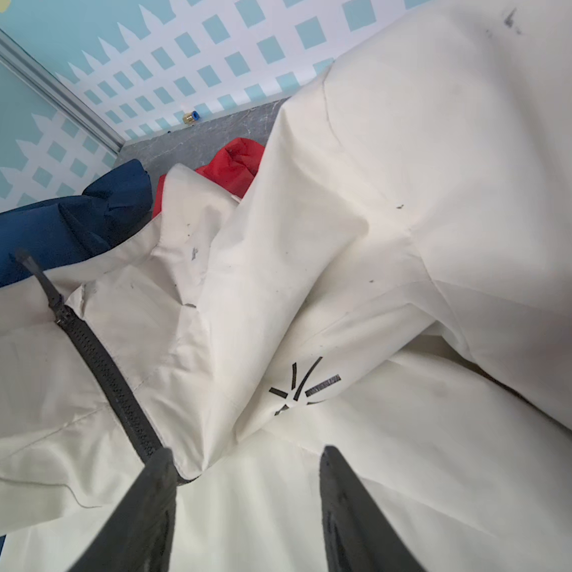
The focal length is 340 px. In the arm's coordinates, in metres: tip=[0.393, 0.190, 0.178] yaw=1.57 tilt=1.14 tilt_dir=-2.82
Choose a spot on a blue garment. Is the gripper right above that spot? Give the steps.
Blue garment: pixel (67, 229)
Going straight down, the gripper lands at: (374, 495)
Offset right in the image: about -0.312 m
Offset up in the image: about 0.272 m
Image right, in the arm's axes = (cos(yaw), sin(yaw)) = (cos(1.57), sin(1.57)) = (0.001, 1.000)
Image up, in the arm's axes = (-sin(yaw), cos(yaw)) = (-1.000, 0.001)
Move = offset right * image right + offset up * image up = -0.312 * (0.001, 1.000) + 0.272 * (-1.000, 0.001) = (-0.272, -0.312) m
Target = tip + move = (0.393, 0.190) + (-0.272, -0.312) = (0.121, -0.122) m
Length of the move = sqrt((-0.272)^2 + (-0.312)^2) = 0.414 m
Lined up (within 0.02 m)? 0.414 >= 0.02, so no
